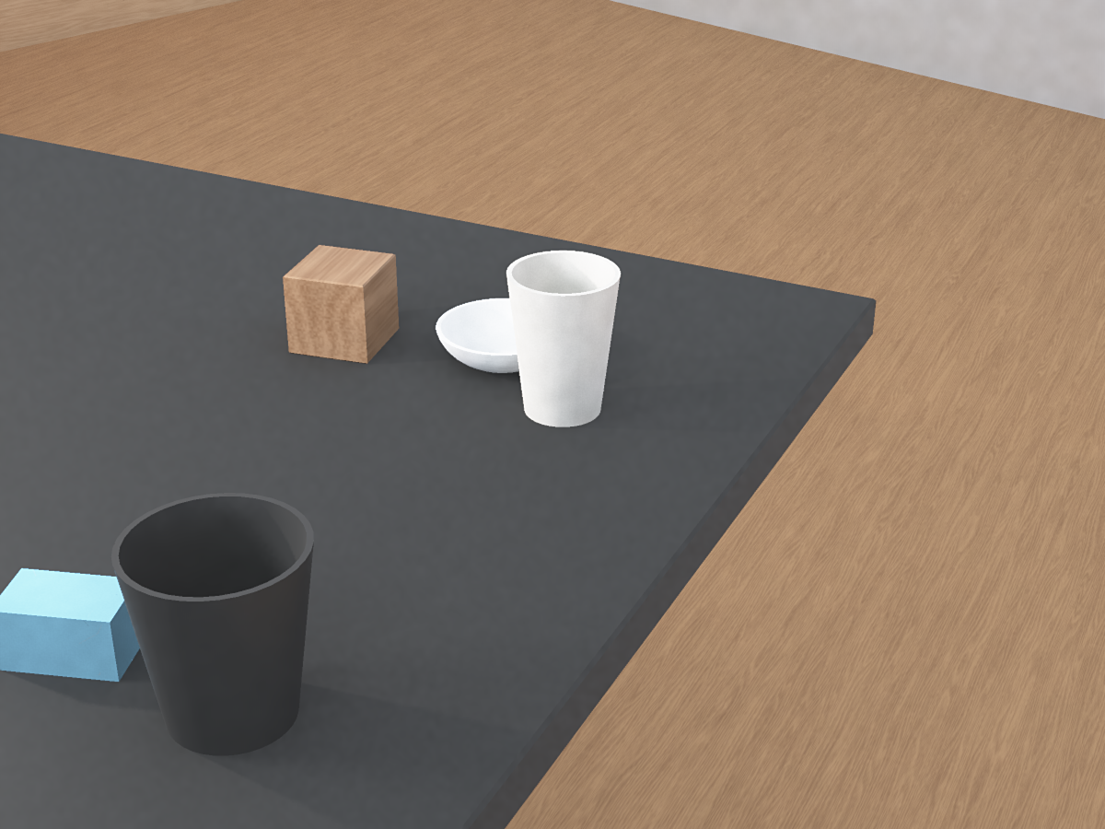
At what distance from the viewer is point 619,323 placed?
1100 mm

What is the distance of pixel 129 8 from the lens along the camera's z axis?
4.63 metres

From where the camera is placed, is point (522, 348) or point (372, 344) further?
point (372, 344)

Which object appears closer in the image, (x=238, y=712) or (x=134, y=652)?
(x=238, y=712)

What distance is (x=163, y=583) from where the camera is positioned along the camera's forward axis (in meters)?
0.72

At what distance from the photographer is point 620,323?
1100 mm

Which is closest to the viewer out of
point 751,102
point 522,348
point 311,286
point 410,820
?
point 410,820

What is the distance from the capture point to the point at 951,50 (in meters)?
4.14

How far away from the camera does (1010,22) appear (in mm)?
3999

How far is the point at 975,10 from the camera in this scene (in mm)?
4055

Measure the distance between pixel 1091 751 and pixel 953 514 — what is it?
1.695 ft

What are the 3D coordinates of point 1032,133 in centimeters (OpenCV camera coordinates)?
(113.0, -66.2, 381.5)

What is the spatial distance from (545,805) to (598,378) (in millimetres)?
933

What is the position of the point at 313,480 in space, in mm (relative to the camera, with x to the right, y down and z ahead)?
(-135, 37, 915)

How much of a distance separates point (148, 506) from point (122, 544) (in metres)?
0.20

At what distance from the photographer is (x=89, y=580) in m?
0.77

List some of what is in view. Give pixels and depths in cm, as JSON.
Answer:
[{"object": "cup", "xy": [223, 641], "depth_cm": 66.8}, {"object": "block", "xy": [65, 625], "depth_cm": 74.2}]

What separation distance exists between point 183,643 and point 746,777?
1250 millimetres
